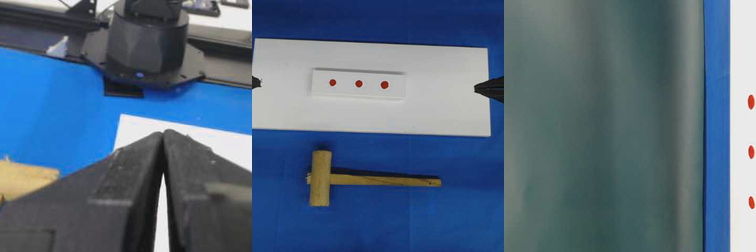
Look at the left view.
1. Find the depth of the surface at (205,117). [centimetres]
Its depth is about 64.5 centimetres.
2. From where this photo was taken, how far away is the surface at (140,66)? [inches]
Close to 25.4 inches.
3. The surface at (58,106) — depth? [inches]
Estimated at 24.3 inches.
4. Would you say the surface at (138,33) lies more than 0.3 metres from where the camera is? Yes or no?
yes
